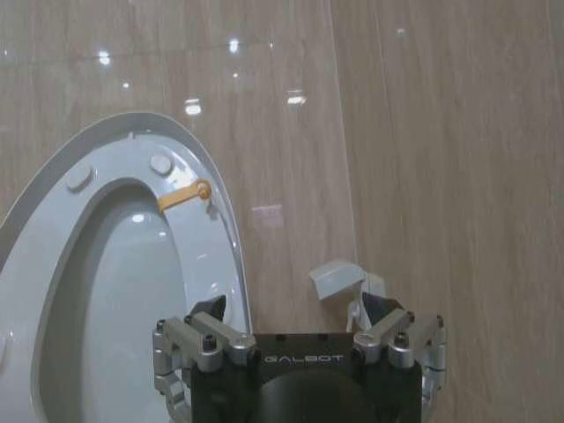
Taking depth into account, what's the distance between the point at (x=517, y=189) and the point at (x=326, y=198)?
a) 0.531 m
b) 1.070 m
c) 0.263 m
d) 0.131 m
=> a
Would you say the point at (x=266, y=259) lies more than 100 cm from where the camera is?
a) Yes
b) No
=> b
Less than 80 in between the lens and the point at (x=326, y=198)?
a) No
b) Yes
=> b
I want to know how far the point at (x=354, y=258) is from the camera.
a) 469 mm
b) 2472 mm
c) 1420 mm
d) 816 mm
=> d
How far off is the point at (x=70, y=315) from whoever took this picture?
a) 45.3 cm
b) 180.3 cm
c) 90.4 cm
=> a
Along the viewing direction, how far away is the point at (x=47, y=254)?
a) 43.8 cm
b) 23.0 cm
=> a
